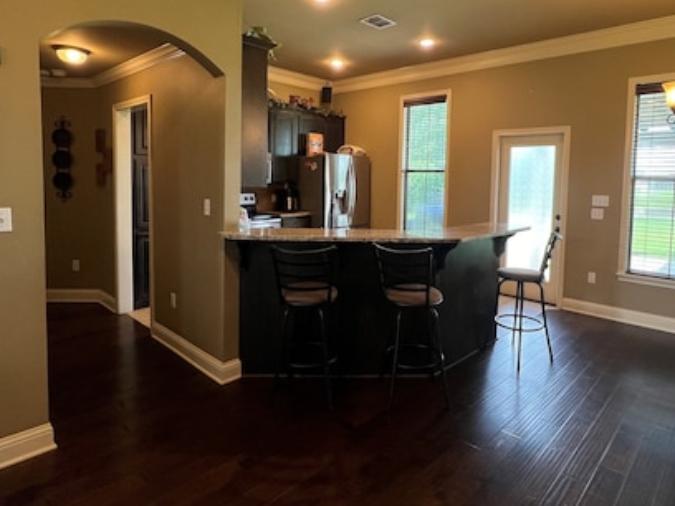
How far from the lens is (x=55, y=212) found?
5216 millimetres

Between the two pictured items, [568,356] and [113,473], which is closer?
[113,473]

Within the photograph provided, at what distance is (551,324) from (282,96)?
4.70 meters

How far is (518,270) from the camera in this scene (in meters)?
3.50

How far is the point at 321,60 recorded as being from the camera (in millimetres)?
5408

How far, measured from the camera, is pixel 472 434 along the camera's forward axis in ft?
8.21

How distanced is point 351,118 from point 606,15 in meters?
3.73

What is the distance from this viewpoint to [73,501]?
2.14 meters

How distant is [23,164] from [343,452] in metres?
2.16

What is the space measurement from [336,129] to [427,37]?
7.85 ft

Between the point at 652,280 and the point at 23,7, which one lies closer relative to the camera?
the point at 23,7

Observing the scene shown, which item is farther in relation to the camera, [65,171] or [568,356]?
[65,171]

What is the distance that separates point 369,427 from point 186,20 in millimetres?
2702

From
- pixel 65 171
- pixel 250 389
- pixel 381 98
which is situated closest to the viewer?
pixel 250 389

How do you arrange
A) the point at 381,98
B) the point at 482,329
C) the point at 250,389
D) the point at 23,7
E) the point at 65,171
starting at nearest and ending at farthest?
the point at 23,7
the point at 250,389
the point at 482,329
the point at 65,171
the point at 381,98

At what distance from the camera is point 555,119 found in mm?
4414

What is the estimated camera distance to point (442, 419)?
2657 mm

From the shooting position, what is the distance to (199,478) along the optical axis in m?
2.24

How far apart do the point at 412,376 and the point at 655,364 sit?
1.99 metres

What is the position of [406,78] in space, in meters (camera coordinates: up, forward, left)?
(2.48, 5.69, -0.99)

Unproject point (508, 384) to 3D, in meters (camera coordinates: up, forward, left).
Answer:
(-0.92, 3.06, -1.24)

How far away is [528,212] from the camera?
4838mm

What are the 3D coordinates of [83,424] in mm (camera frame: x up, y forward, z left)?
(-962, 2760, 1444)
